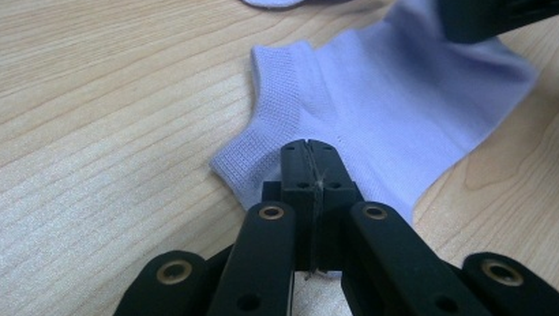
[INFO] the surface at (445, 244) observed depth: 116 mm
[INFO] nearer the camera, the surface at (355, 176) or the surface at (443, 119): the surface at (355, 176)
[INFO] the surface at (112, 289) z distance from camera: 86 mm
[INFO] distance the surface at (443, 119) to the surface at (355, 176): 65 mm
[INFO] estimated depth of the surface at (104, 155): 102 mm
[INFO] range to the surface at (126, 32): 126 mm
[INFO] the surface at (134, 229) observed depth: 94 mm
